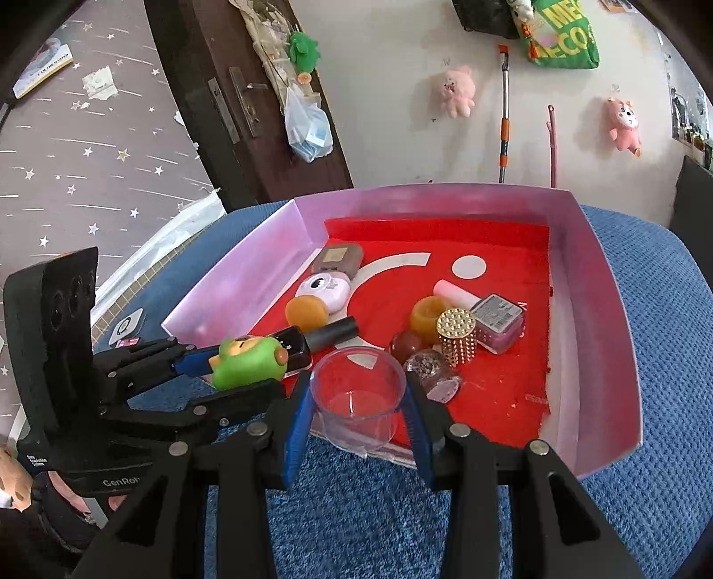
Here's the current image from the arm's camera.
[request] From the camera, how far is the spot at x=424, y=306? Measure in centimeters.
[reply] About 19.8 cm
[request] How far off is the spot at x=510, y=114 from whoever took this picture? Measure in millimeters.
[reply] About 787 mm
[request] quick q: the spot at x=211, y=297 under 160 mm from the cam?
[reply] No
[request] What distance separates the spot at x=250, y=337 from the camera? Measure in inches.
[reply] About 6.1 in
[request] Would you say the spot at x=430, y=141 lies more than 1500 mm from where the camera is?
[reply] No
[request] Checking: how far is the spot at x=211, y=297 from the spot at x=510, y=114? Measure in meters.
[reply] About 1.243 m
